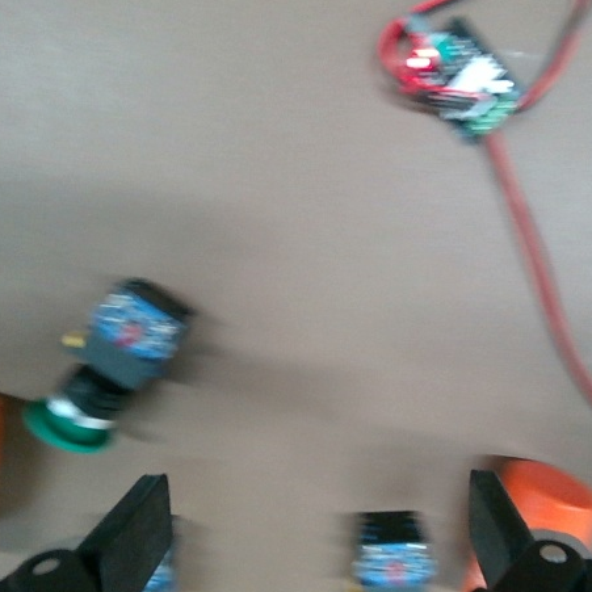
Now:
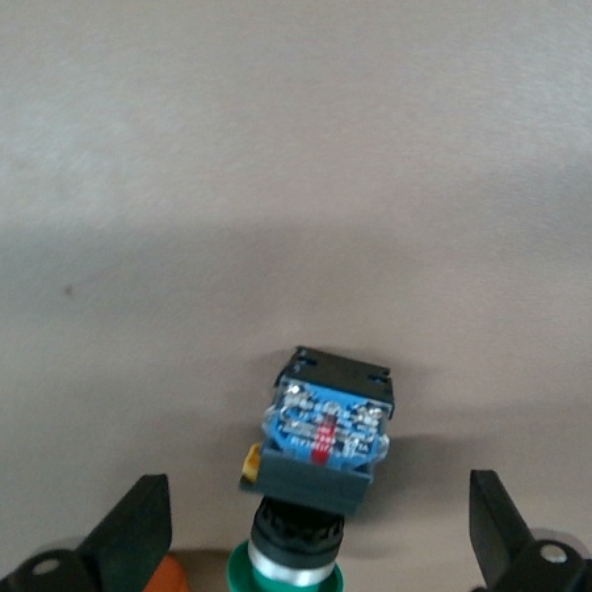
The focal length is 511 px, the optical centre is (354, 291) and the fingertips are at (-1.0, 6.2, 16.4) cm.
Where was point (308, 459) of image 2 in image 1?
[116, 343]
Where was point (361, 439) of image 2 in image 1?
[159, 341]
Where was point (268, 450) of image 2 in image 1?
[90, 330]
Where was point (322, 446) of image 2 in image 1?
[128, 338]
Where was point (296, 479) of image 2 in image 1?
[102, 354]
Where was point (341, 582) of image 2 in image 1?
[110, 438]
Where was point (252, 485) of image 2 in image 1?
[74, 349]
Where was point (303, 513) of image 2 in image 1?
[98, 378]
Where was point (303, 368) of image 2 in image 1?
[135, 287]
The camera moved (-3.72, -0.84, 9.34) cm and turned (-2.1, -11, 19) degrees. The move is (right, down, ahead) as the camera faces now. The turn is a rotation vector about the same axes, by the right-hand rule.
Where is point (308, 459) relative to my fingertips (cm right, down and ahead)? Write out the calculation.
Match in image 1: (116, 343)
Lens distortion: small
With the camera's turn undone = (116, 343) rotated by (2.1, 11, -19) degrees = (250, 376)
Shift in y = 376 - 459 = -83 px
Pixels from centre = 376 - 291 = 85 px
Depth = (focal length * move down - pixels from centre * move ahead) / shift = (511 * (-0.84) - 85 * 9.34) / (-83) = (-429.24 - 793.9) / (-83) = -1223.14 / (-83) = 14.7 cm
Right of the camera = (x - centre x) * depth / focal length = (308 - 354) * 14.7 / 511 = -1.3 cm
Down from the camera = (y - centre y) * depth / focal length = (459 - 291) * 14.7 / 511 = 4.8 cm
Offset = (right, down, depth) - fingertips = (-1.3, 4.8, 14.7) - (-1.0, 6.2, 16.4) = (-0.3, -1.4, -1.7) cm
Between the fingers? maybe
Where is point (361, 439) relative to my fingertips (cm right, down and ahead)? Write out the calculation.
Match in image 1: (159, 341)
Lens distortion: small
With the camera's turn undone = (159, 341) rotated by (2.1, 11, -19) degrees = (286, 362)
Shift in y = 362 - 439 = -77 px
Pixels from centre = 362 - 291 = 71 px
Depth = (focal length * move down - pixels from centre * move ahead) / shift = (511 * (-0.84) - 71 * 9.34) / (-77) = (-429.24 - 663.14) / (-77) = -1092.38 / (-77) = 14.2 cm
Right of the camera = (x - centre x) * depth / focal length = (361 - 354) * 14.2 / 511 = 0.2 cm
Down from the camera = (y - centre y) * depth / focal length = (439 - 291) * 14.2 / 511 = 4.1 cm
Offset = (right, down, depth) - fingertips = (0.2, 4.1, 14.2) - (-1.0, 6.2, 16.4) = (1.2, -2.1, -2.2) cm
Between the fingers? no
